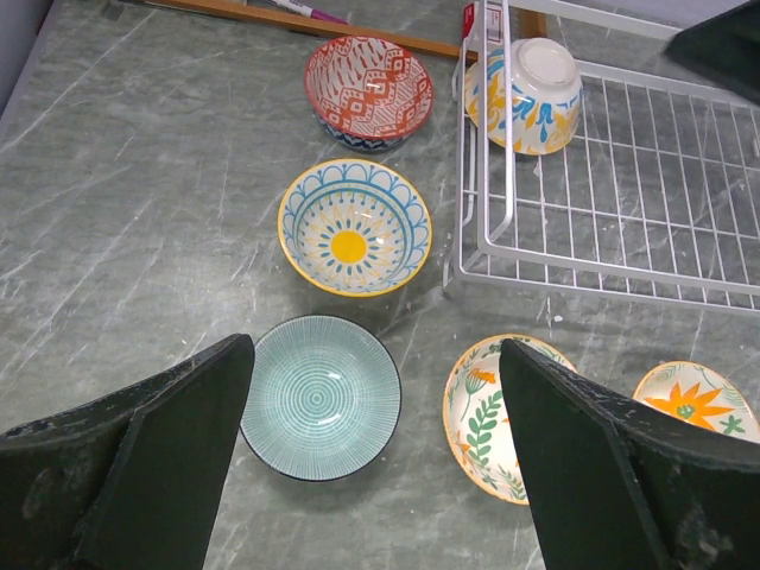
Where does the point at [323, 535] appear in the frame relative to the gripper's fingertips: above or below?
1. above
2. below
2
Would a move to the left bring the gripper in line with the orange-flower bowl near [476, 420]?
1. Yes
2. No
2
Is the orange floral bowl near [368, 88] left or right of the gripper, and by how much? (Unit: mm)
17 mm to the left
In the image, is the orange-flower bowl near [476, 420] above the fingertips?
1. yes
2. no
2
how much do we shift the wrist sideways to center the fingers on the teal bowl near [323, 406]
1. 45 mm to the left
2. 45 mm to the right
1
